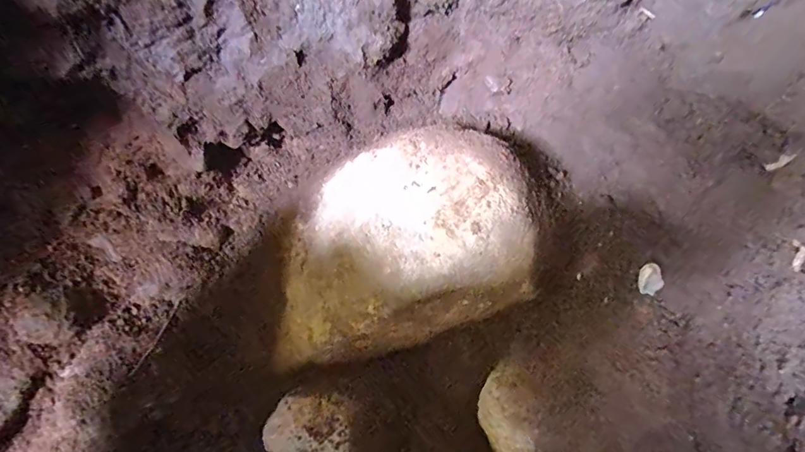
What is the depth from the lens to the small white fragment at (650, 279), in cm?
43.2
